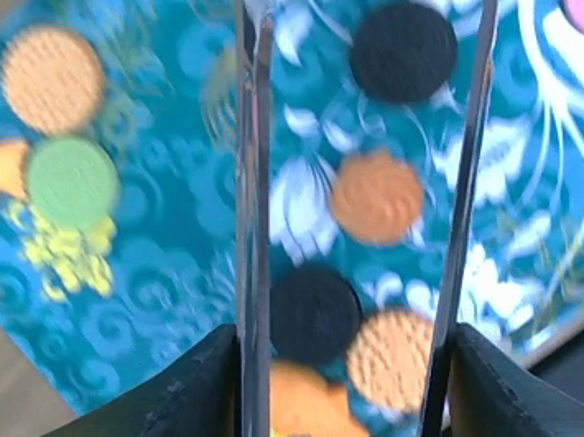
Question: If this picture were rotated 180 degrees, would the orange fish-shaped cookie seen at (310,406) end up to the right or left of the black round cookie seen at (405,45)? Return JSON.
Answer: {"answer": "right"}

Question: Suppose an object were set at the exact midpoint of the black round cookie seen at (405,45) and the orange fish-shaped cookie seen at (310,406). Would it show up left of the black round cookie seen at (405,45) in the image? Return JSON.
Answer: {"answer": "yes"}

